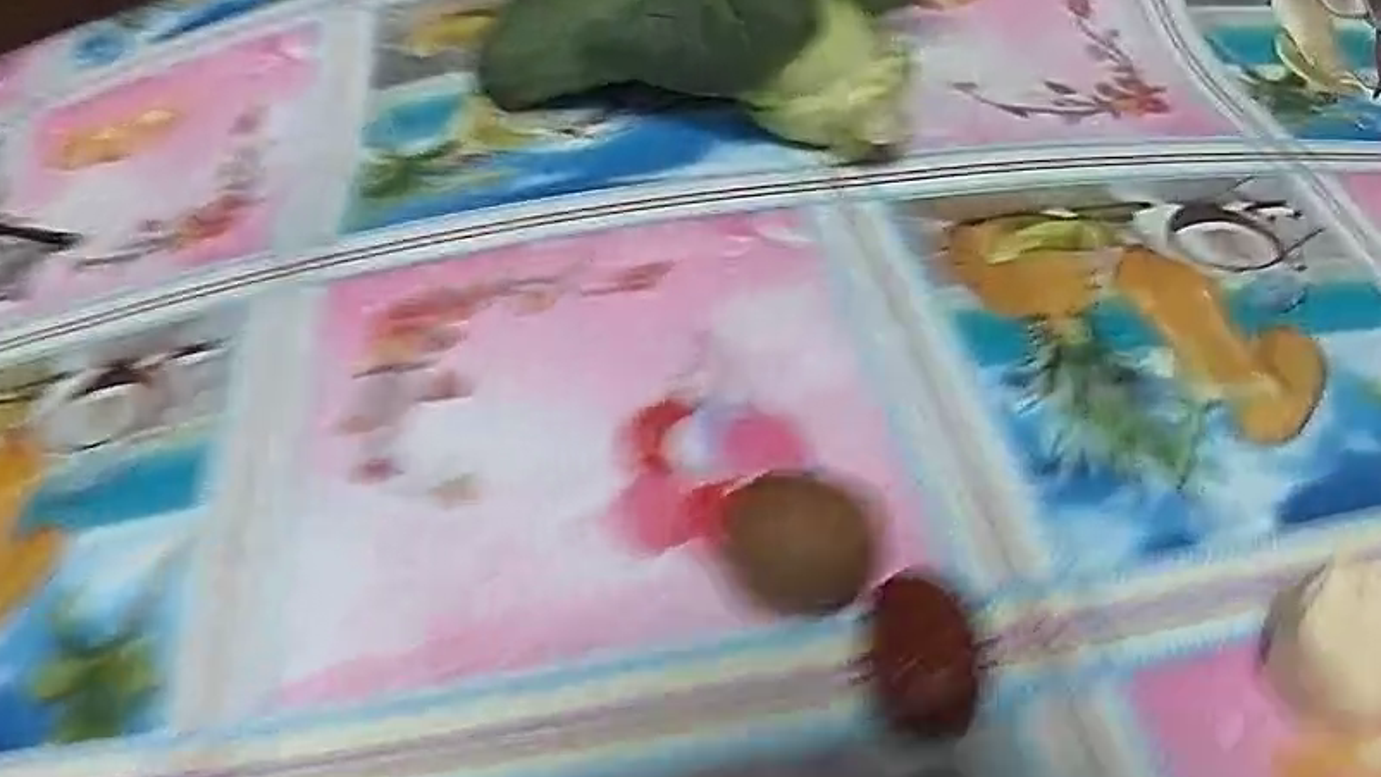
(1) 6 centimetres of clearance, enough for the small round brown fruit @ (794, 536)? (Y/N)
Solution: Y
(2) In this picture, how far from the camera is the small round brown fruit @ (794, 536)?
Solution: 0.160 metres.
